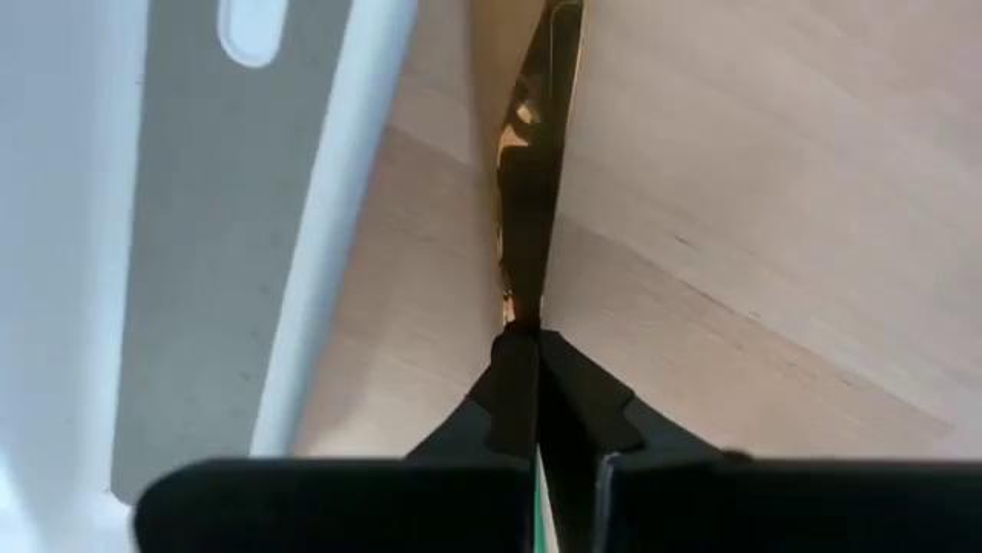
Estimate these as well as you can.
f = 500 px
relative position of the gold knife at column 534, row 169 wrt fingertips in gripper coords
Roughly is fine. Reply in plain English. To get to the gold knife at column 534, row 169: 2 mm to the left, 41 mm up and 4 mm forward.
